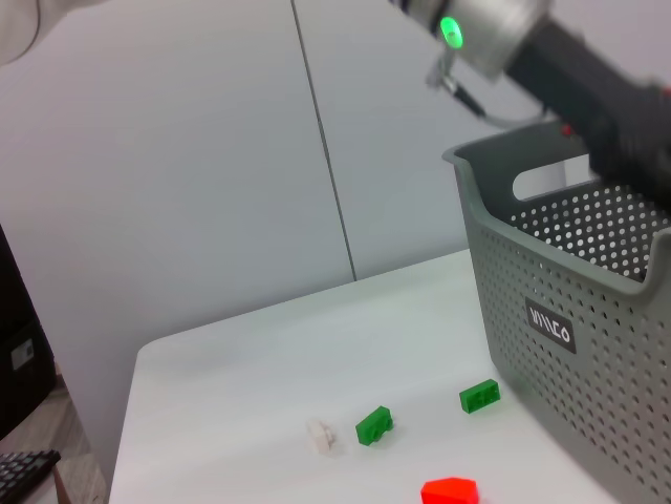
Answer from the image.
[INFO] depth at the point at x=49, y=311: 822 millimeters
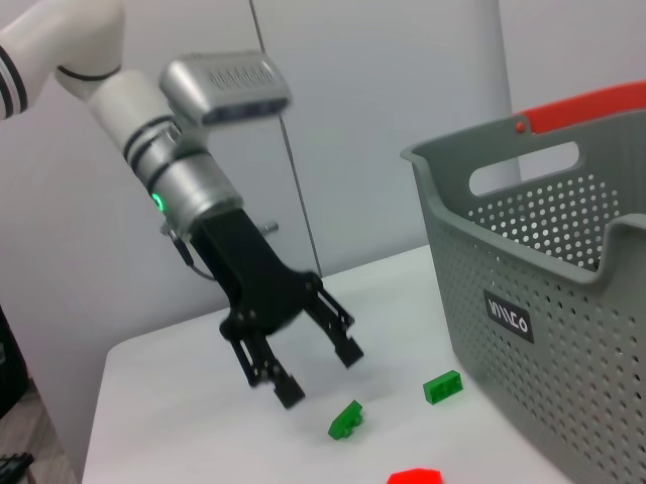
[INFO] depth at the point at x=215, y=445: 532 millimeters
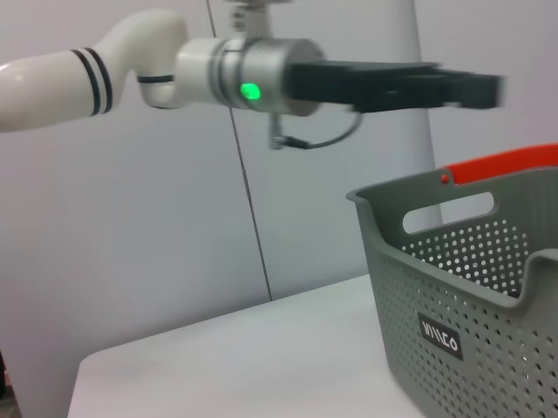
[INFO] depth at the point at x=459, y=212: 900 millimeters
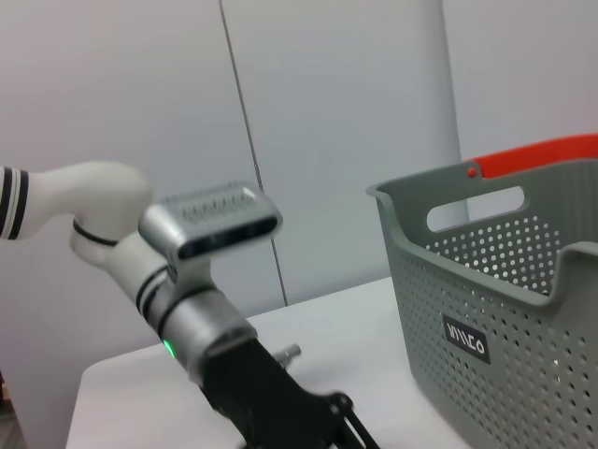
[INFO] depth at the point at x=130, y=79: 755 millimeters
